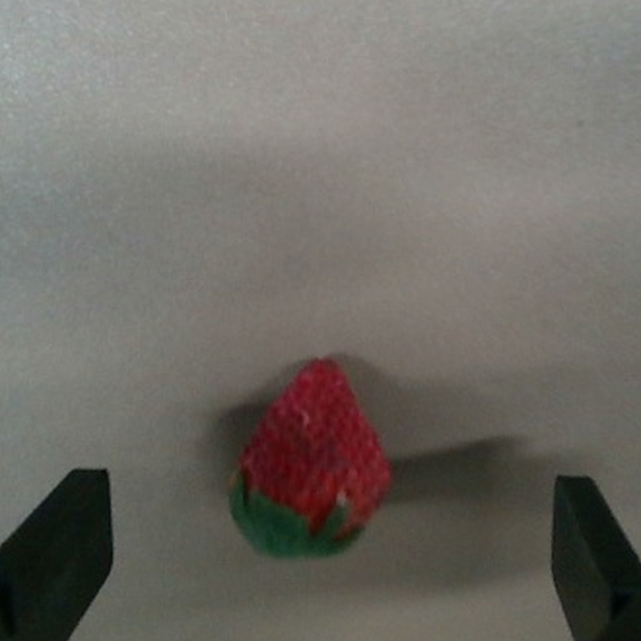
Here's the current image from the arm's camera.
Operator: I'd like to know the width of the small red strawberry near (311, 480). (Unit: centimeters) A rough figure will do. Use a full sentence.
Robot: Width-wise, the small red strawberry near (311, 480) comes in at 3 cm.
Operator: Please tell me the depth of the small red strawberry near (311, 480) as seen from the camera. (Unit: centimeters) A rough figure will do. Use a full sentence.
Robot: The small red strawberry near (311, 480) is at a depth of 15 cm.
